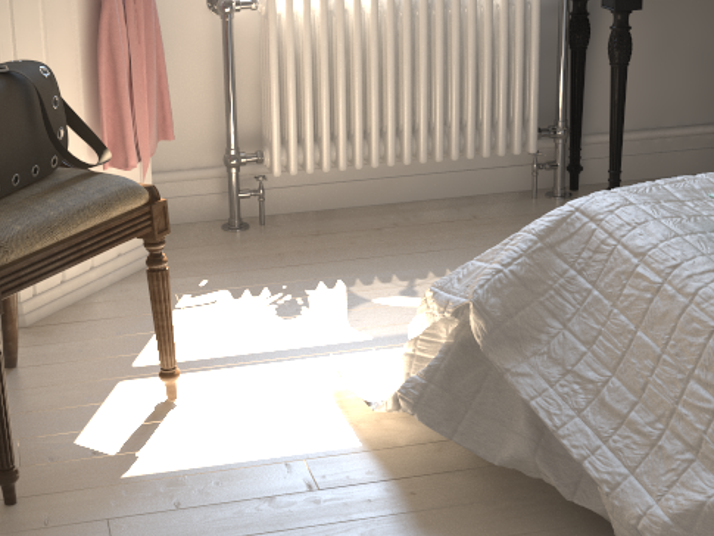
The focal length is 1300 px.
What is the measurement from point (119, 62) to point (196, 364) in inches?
30.1

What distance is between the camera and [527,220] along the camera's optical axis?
12.2 ft

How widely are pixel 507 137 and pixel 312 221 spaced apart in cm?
62

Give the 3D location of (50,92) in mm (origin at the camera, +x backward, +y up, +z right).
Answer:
(-2423, 334, -583)

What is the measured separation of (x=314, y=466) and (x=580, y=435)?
0.60 m

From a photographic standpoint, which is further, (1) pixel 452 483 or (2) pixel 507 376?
(1) pixel 452 483

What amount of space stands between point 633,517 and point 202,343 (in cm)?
132

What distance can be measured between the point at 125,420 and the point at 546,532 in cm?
86

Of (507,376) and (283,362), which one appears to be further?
(283,362)

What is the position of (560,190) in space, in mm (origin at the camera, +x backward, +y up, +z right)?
(-3916, 233, 602)

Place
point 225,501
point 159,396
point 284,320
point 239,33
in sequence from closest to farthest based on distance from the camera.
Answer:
point 225,501 → point 159,396 → point 284,320 → point 239,33

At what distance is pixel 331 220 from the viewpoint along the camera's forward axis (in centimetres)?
375

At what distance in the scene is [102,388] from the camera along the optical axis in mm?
2710

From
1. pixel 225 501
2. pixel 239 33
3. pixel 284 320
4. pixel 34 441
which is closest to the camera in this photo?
pixel 225 501

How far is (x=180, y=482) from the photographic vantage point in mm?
2348

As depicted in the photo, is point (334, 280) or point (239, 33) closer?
point (334, 280)

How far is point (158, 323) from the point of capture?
2.60 metres

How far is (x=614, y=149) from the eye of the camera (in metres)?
3.69

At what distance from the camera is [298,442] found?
249 centimetres

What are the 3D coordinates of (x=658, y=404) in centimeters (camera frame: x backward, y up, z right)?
(-189, -19, 42)

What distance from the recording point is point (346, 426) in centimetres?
255

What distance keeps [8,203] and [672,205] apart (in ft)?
3.78

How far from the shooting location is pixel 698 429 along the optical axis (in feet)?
5.90
